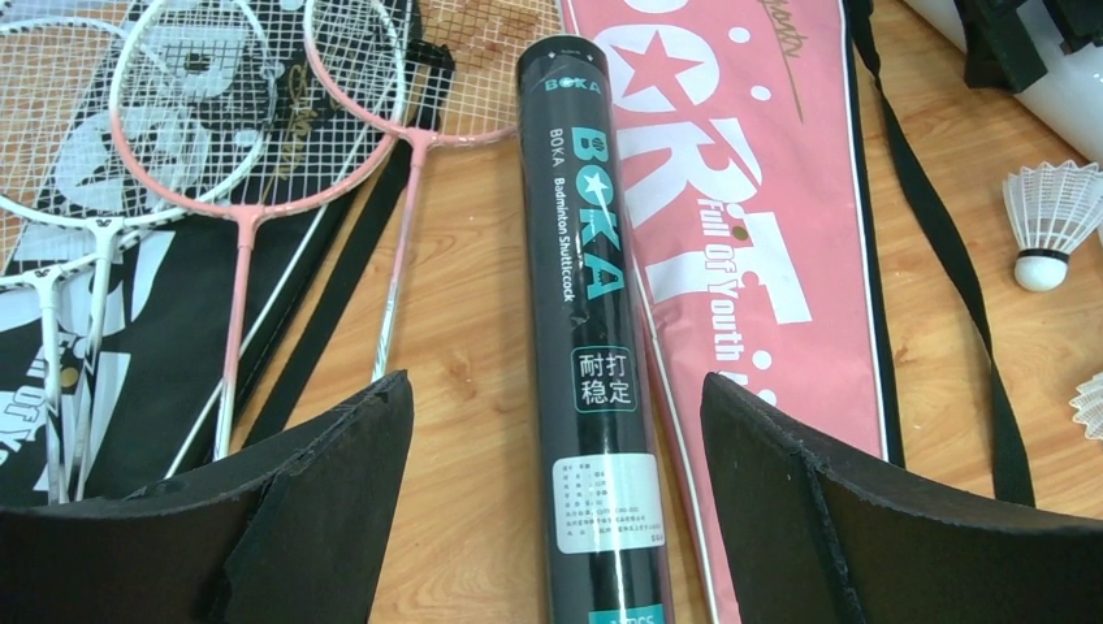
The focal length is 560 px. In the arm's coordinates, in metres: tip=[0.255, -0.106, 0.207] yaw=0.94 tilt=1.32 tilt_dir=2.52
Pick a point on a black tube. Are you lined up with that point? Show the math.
Black tube: at (598, 464)
Where the gripper would land if lowered vertically: (561, 470)
Gap right in the image ≈ 0.018 m
Gap up in the image ≈ 0.002 m
Image right, in the arm's axes = (cos(yaw), sin(yaw)) = (cos(0.94), sin(0.94)) = (0.590, 0.808)
Image up, in the arm's axes = (-sin(yaw), cos(yaw)) = (-0.808, 0.590)
Move = gap right · image right + gap up · image up = 0.018 · (0.590, 0.808) + 0.002 · (-0.808, 0.590) = (0.009, 0.016) m
Goal = tip + move = (0.255, -0.106) + (0.009, 0.016) = (0.264, -0.090) m
Distance to move = √(0.009² + 0.016²) = 0.018 m
Lined up (within 0.02 m)? 0.018 < 0.02, so yes
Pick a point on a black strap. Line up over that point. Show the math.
Black strap: at (1012, 486)
Where the gripper would land if lowered vertically: (561, 470)
Gap right in the image ≈ 0.266 m
Gap up in the image ≈ 0.002 m
Image right, in the arm's axes = (cos(yaw), sin(yaw)) = (cos(0.94), sin(0.94)) = (0.590, 0.808)
Image up, in the arm's axes = (-sin(yaw), cos(yaw)) = (-0.808, 0.590)
Move = gap right · image right + gap up · image up = 0.266 · (0.590, 0.808) + 0.002 · (-0.808, 0.590) = (0.155, 0.216) m
Goal = tip + move = (0.255, -0.106) + (0.155, 0.216) = (0.410, 0.110) m
Distance to move = √(0.155² + 0.216²) = 0.266 m
Lined up to begin with (within 0.02 m)? 0.266 ≥ 0.02, so no
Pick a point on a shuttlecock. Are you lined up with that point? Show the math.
Shuttlecock: at (1051, 194)
Where the gripper would land if lowered vertically: (561, 470)
Gap right in the image ≈ 0.318 m
Gap up in the image ≈ 0.180 m
Image right, in the arm's axes = (cos(yaw), sin(yaw)) = (cos(0.94), sin(0.94)) = (0.590, 0.808)
Image up, in the arm's axes = (-sin(yaw), cos(yaw)) = (-0.808, 0.590)
Move = gap right · image right + gap up · image up = 0.318 · (0.590, 0.808) + 0.180 · (-0.808, 0.590) = (0.042, 0.363) m
Goal = tip + move = (0.255, -0.106) + (0.042, 0.363) = (0.297, 0.257) m
Distance to move = √(0.042² + 0.363²) = 0.365 m
Lined up (within 0.02 m)? 0.365 ≥ 0.02, so no
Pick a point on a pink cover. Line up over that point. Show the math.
Pink cover: at (725, 65)
Where the gripper would land if lowered vertically: (561, 470)
Gap right in the image ≈ 0.127 m
Gap up in the image ≈ 0.322 m
Image right, in the arm's axes = (cos(yaw), sin(yaw)) = (cos(0.94), sin(0.94)) = (0.590, 0.808)
Image up, in the arm's axes = (-sin(yaw), cos(yaw)) = (-0.808, 0.590)
Move = gap right · image right + gap up · image up = 0.127 · (0.590, 0.808) + 0.322 · (-0.808, 0.590) = (-0.185, 0.293) m
Goal = tip + move = (0.255, -0.106) + (-0.185, 0.293) = (0.070, 0.187) m
Distance to move = √((-0.185)² + 0.293²) = 0.347 m
Lined up to begin with (within 0.02 m)? 0.347 ≥ 0.02, so no
